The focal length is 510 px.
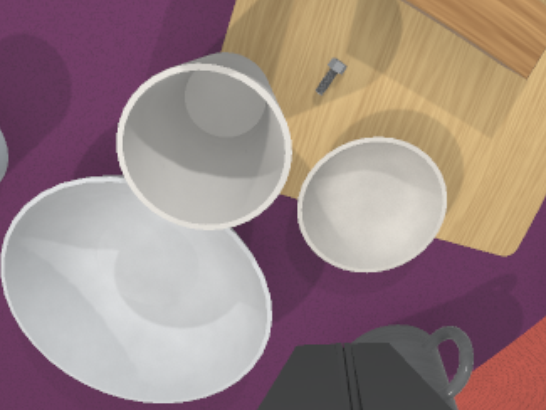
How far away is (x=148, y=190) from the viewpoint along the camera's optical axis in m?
0.245

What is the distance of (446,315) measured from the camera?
0.390 metres

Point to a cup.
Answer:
(205, 143)

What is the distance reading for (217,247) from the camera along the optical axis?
0.350 m

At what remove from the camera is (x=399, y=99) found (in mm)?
311

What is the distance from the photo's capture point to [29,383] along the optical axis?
0.446 m

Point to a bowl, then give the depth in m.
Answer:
[372,204], 0.341 m

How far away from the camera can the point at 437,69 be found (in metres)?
0.301

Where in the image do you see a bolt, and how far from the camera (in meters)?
(331, 74), 0.299 meters

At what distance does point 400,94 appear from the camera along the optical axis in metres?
0.310

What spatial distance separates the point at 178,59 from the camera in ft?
0.997

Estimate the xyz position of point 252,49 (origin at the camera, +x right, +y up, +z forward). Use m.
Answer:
(-0.012, 0.094, 0.300)
